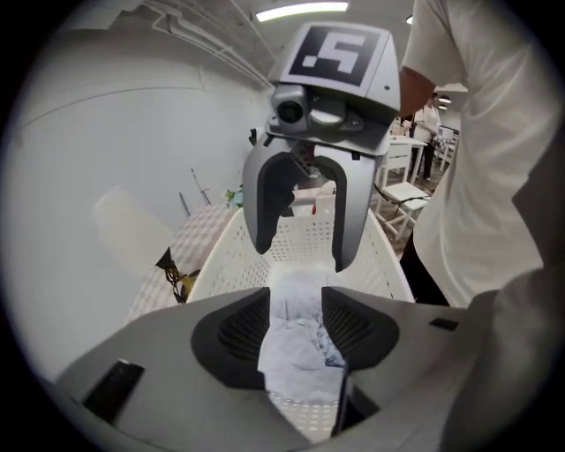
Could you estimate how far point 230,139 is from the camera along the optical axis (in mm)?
2319

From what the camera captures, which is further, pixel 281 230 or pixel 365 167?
pixel 281 230

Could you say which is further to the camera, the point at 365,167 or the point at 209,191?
the point at 209,191

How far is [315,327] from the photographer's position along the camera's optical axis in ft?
0.72

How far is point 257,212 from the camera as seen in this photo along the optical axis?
124mm

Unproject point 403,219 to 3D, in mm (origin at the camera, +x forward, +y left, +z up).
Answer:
(1233, -1243, 34)

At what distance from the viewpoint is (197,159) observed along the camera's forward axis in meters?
1.59

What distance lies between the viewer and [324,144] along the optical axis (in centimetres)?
10.6

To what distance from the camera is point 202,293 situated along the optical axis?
152mm

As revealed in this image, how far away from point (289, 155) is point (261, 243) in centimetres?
8.8

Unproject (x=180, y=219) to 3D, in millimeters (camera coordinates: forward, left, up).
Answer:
(1363, 1384, 38)

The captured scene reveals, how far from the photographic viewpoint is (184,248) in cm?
53.7

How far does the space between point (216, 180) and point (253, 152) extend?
2.39 m

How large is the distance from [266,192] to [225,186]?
256.5 cm

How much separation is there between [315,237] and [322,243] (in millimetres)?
27

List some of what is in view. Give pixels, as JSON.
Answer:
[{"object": "blue laundry", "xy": [298, 349]}]

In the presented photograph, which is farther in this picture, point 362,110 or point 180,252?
point 180,252

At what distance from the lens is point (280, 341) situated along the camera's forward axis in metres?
0.20
